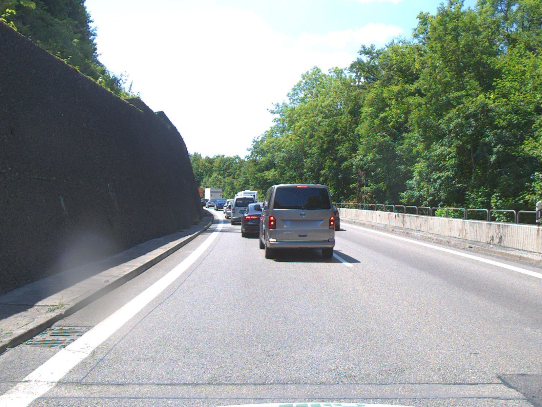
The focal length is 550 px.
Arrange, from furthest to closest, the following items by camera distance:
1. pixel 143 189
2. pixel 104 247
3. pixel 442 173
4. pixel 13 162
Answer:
pixel 442 173 > pixel 143 189 > pixel 104 247 > pixel 13 162

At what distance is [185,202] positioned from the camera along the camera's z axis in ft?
102

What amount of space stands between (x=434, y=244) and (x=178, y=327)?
14.2m

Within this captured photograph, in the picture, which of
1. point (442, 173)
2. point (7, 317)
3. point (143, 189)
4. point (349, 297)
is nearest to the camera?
point (7, 317)

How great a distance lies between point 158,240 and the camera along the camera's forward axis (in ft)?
61.2

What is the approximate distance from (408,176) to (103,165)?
3250 centimetres

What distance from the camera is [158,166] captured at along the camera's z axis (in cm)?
2405

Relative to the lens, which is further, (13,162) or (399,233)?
(399,233)

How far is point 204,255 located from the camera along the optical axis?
15.7m

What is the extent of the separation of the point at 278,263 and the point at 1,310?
772cm

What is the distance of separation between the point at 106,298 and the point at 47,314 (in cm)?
165

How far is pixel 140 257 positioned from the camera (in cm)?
1358

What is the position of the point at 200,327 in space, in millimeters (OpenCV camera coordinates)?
(-875, 1458, 6826)

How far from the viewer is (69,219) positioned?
11293 mm

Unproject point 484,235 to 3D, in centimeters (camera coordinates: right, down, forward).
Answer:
(734, 106, 1850)

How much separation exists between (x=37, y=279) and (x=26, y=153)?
2.39 metres

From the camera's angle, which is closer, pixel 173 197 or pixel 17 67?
pixel 17 67

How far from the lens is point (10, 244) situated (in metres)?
8.51

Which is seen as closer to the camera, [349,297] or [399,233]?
[349,297]

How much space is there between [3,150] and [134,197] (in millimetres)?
8552

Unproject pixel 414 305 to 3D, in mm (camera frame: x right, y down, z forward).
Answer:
(2171, 1476, 8212)

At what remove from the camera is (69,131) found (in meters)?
13.0

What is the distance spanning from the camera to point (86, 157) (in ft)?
45.0
